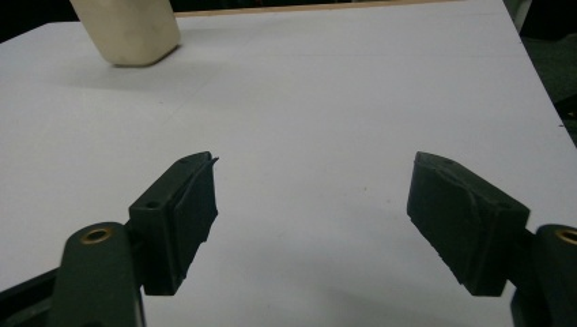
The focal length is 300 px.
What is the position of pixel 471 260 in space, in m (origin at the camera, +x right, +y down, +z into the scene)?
(0.045, 0.024, 0.073)

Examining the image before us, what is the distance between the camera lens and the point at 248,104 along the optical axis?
252mm

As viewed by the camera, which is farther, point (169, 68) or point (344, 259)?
point (169, 68)

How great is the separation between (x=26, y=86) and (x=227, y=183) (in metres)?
0.347

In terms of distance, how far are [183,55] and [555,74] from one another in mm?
1845

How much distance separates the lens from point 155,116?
26.0 centimetres

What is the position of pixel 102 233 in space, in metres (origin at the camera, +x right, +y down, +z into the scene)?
(-0.042, 0.016, 0.066)

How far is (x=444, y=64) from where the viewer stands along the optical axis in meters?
0.255

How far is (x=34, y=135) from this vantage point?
26.6 cm

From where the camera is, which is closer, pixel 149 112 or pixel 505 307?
pixel 505 307

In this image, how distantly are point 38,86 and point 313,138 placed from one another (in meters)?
0.357

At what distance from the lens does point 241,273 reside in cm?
14.0

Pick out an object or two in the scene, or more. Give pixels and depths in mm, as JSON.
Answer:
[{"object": "cup", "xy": [129, 32], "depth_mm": 317}]

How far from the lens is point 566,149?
0.168 metres

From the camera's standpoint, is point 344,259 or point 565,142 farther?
point 565,142

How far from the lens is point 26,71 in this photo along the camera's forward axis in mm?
401

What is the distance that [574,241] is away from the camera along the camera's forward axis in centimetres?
6.0

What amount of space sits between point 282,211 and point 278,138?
0.218 ft
